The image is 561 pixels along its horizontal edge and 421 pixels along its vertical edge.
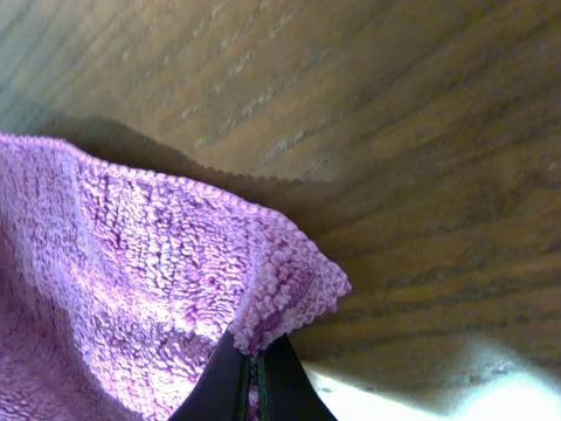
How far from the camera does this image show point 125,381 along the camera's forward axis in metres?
0.12

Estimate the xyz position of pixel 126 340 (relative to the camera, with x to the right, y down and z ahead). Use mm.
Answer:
(-49, 41, 117)

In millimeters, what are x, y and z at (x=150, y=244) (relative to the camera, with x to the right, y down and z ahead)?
(-36, 9, 101)

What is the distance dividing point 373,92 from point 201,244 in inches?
2.10

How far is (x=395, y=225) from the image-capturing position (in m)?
0.08

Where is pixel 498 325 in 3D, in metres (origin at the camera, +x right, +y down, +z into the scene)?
(0.040, 0.021, 0.073)

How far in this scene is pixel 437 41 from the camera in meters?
0.07

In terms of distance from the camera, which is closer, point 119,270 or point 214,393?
point 214,393

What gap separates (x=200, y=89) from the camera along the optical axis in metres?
0.09

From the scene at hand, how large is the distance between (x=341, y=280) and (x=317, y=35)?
0.05 meters

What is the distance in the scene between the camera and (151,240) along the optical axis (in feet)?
0.33

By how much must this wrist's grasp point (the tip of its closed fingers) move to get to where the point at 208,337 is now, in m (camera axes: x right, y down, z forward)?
(-0.012, 0.000, 0.007)

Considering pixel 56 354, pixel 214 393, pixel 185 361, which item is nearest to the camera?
pixel 214 393

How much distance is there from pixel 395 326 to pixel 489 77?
5.1 centimetres

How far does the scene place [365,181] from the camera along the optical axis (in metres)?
0.08

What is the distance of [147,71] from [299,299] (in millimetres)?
68

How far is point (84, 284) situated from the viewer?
0.391ft

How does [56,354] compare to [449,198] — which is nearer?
[449,198]

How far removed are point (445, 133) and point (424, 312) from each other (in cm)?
3.6

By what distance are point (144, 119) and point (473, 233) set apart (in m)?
0.08

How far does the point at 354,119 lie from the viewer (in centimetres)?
7.5

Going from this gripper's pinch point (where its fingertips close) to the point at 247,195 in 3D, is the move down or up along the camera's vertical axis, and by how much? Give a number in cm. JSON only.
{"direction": "up", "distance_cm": 3.8}

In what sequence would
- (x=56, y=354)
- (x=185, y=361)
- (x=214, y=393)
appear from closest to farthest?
(x=214, y=393)
(x=185, y=361)
(x=56, y=354)

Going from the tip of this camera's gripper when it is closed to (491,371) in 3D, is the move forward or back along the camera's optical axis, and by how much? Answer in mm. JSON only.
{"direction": "back", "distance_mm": 19}

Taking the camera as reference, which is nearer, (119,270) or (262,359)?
(262,359)

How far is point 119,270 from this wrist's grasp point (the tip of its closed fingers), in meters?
0.05

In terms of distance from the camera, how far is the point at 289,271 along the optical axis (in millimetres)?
81
